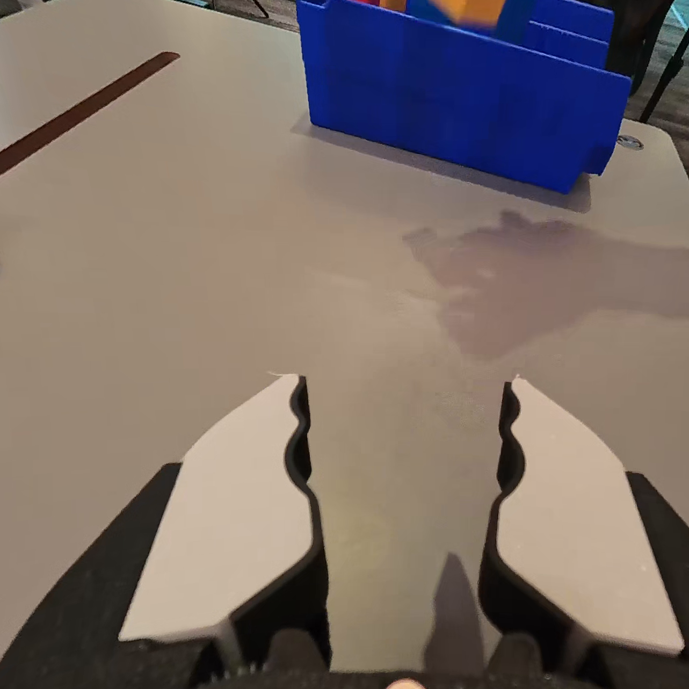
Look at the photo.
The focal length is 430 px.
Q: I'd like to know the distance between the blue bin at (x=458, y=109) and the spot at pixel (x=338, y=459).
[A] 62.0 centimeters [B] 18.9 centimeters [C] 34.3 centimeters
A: C
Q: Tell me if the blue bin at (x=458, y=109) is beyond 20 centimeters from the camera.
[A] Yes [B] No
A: A
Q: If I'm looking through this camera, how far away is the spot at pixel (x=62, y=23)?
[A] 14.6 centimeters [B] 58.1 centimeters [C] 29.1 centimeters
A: B
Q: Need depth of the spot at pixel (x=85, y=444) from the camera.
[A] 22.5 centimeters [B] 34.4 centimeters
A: A
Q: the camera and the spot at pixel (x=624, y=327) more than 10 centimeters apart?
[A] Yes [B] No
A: A
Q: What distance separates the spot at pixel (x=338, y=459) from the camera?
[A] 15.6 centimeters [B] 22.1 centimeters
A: B
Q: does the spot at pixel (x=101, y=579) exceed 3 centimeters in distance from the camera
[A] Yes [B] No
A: A
